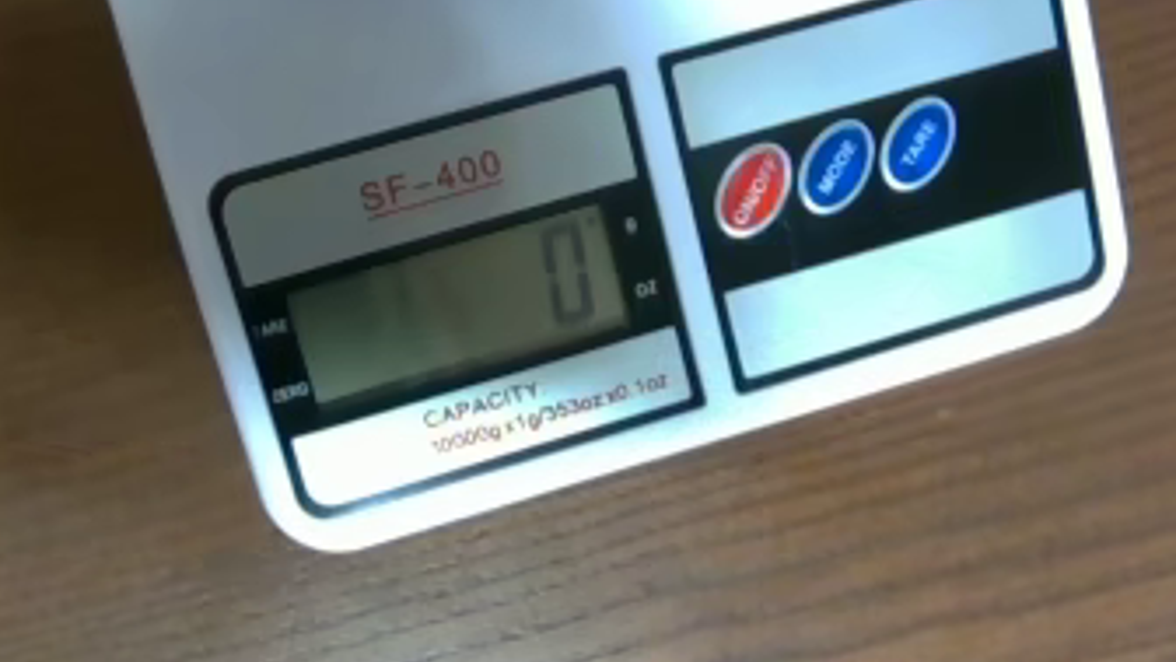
The length of the display is about 5.2 centimetres.
From the image, the width of the display is estimated at 1.9 centimetres.
Relative to the camera, the scale sits at a depth of 17.9 centimetres.
